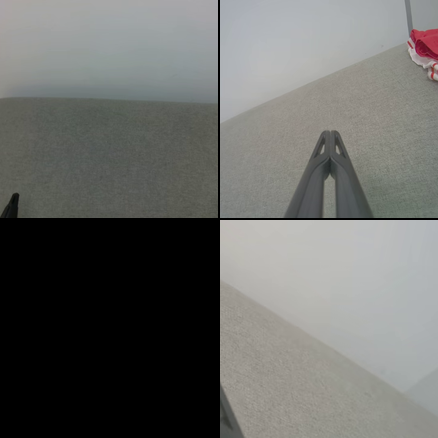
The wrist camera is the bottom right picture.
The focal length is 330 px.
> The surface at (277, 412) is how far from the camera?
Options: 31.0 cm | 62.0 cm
31.0 cm
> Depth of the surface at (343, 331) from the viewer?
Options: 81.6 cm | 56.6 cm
81.6 cm
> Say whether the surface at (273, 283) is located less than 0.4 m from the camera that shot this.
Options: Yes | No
No
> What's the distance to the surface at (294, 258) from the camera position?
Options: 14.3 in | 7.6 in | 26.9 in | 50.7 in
26.9 in
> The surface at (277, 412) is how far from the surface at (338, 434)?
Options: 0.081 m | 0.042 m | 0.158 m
0.081 m
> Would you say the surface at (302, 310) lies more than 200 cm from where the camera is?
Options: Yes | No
No
